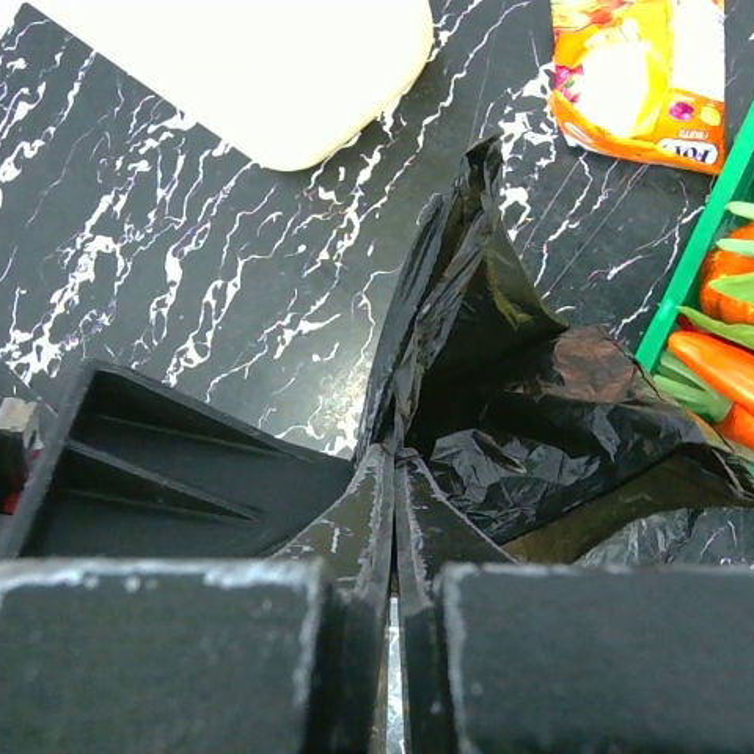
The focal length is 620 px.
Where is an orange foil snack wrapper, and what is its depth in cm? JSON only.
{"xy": [640, 63], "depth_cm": 39.5}
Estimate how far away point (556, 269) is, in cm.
44.6
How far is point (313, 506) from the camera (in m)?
0.149
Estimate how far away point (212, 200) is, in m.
0.528
